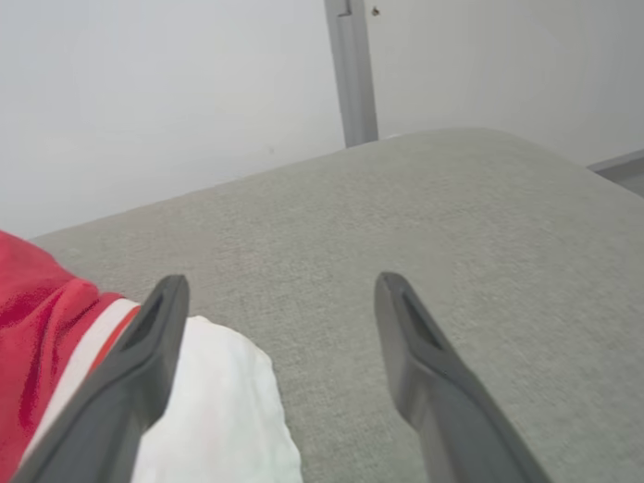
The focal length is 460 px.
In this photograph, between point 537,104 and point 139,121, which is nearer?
point 139,121

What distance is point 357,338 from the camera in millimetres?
242

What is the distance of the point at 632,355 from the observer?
0.739 ft

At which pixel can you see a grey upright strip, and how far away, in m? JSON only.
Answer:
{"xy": [343, 15], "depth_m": 0.578}

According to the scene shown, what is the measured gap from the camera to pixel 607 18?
2.304 feet

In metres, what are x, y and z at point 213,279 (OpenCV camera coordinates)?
(-0.071, 0.025, 0.295)

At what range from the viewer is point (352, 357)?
233mm

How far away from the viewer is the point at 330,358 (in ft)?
0.771

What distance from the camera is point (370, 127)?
67.9 cm

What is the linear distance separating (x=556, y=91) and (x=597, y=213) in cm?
52.0

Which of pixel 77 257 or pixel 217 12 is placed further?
pixel 217 12

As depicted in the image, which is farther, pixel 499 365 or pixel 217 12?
pixel 217 12

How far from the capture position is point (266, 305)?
0.269 metres

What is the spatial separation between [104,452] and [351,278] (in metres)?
0.220

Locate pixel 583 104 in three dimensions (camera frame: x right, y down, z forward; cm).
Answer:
(42.7, -22.6, 77.6)

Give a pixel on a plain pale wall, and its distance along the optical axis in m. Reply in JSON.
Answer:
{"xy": [6, 43], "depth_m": 0.432}

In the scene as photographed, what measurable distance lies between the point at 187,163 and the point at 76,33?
19.3 cm

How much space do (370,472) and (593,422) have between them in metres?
0.094

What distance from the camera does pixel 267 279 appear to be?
0.287 meters
